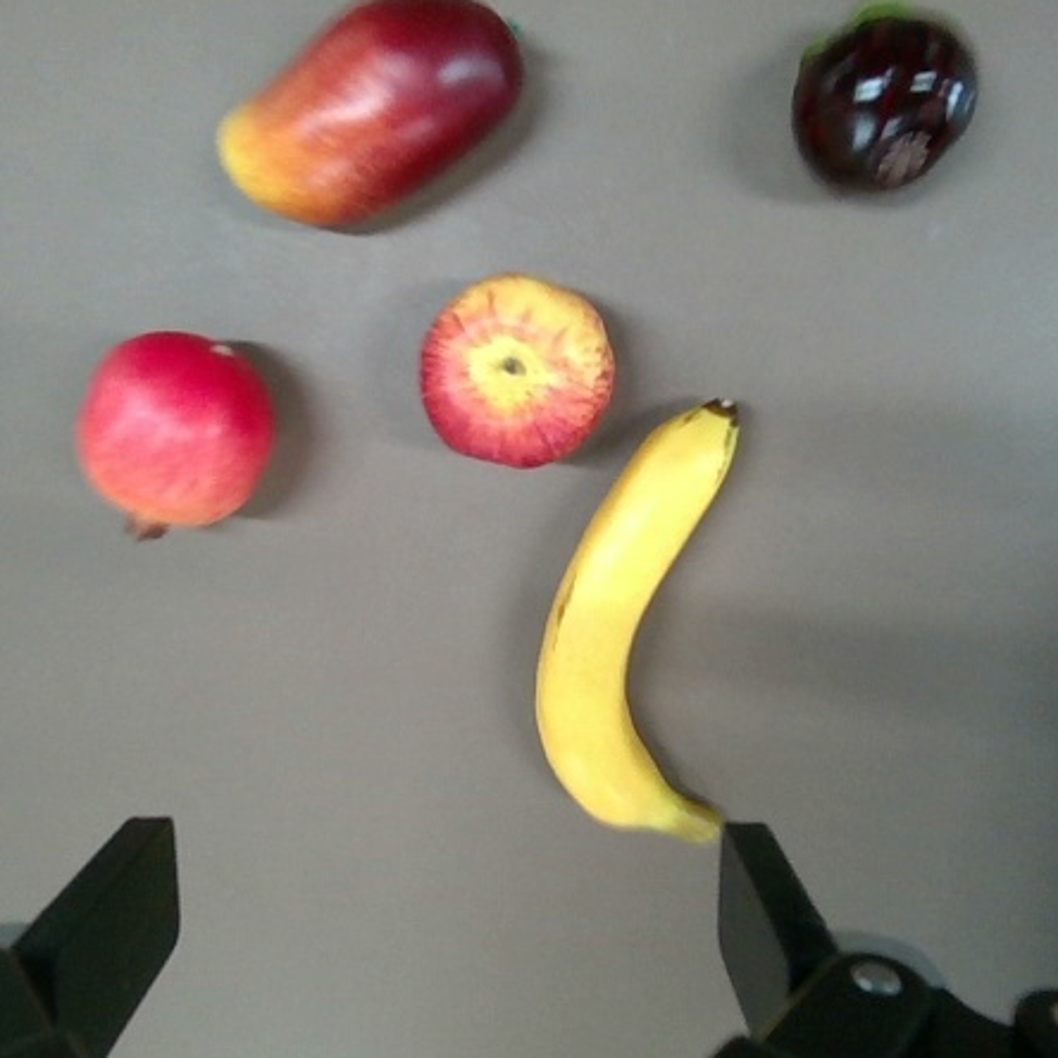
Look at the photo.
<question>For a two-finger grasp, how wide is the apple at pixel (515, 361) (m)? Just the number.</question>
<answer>0.07</answer>
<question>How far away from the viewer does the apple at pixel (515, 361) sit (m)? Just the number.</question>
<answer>0.33</answer>
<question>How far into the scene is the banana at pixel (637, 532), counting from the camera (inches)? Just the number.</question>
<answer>14</answer>
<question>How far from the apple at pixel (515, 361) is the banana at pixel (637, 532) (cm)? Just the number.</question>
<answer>8</answer>
